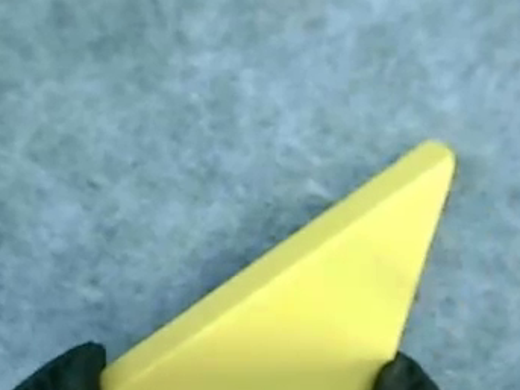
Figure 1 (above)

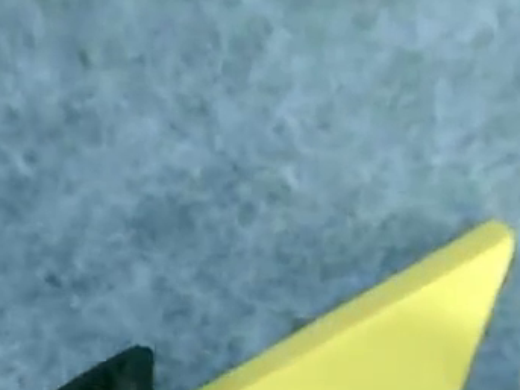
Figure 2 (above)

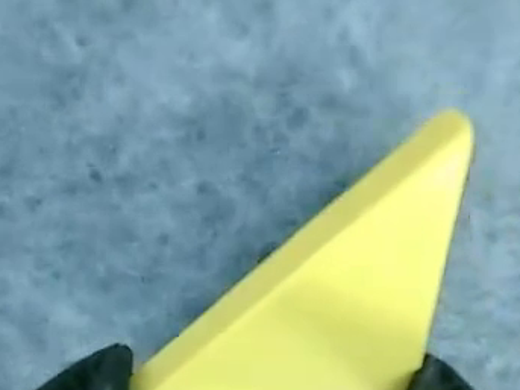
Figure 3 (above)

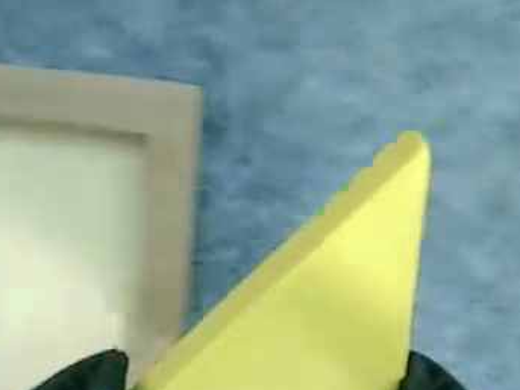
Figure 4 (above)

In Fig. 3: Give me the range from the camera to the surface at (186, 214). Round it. Around 5 inches.
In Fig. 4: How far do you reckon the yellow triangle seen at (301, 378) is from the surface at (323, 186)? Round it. Around 2 inches.
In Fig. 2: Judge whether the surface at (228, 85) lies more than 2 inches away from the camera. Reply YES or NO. YES.
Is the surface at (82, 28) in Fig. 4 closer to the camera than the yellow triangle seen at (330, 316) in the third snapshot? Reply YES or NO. NO.
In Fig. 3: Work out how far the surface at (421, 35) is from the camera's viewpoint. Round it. Around 4 inches.
